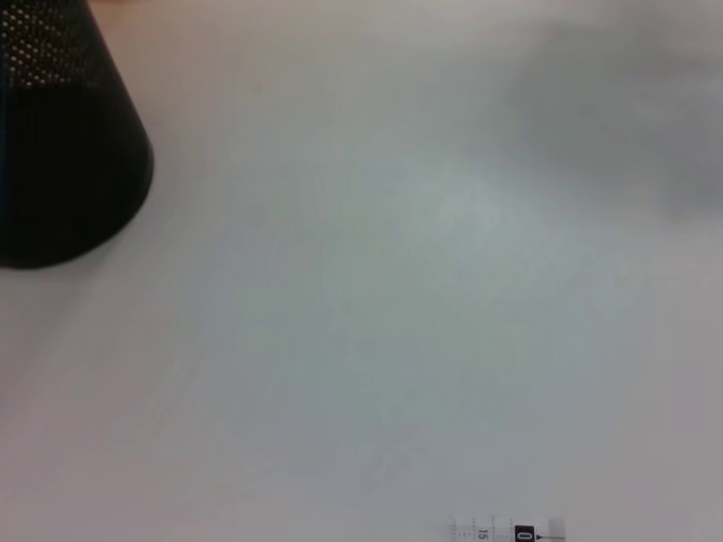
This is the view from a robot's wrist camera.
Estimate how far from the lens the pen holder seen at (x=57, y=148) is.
21.0 cm.

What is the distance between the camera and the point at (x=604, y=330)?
22.8 cm.

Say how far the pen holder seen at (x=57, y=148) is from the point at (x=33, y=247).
4.2 cm.

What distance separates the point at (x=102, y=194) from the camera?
23.4 cm.

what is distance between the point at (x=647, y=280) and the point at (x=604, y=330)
2.5 cm.

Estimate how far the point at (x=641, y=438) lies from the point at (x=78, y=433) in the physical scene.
17.3 cm.

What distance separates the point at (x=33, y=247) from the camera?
23.4 cm.

